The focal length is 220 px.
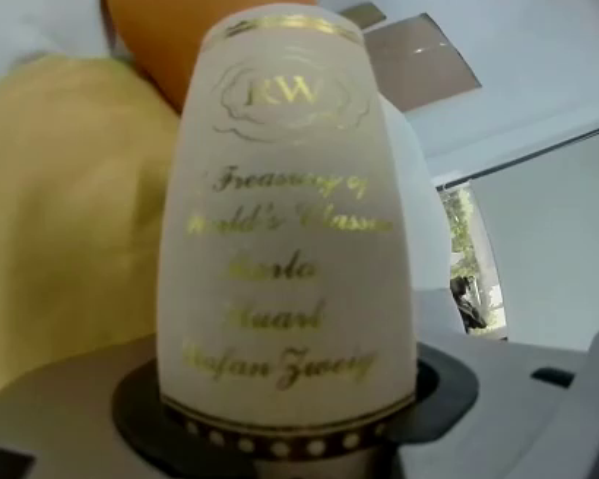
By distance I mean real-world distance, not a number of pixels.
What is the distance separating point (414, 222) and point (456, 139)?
81.2cm

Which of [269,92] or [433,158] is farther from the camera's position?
[433,158]

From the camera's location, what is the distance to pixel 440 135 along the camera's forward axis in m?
0.87

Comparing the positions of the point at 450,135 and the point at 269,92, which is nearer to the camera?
the point at 269,92

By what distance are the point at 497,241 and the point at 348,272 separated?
1.36 meters

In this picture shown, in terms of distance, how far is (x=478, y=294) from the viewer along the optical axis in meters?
1.07

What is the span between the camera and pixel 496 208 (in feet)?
3.06

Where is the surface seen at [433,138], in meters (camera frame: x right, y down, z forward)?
(0.645, -0.474, 0.890)

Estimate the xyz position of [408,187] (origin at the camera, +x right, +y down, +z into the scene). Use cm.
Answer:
(21.5, -9.9, 40.0)

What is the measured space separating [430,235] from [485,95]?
1018 millimetres

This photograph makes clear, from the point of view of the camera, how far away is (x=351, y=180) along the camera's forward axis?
0.156 ft

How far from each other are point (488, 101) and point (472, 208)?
0.57 meters

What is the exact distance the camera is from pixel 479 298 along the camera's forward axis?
1.05 m

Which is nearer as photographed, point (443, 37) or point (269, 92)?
point (269, 92)

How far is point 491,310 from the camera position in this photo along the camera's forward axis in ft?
3.24

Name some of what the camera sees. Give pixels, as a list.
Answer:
- yellow cushion (35,235)

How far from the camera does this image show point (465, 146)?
824 mm

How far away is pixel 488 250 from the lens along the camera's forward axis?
98.4cm
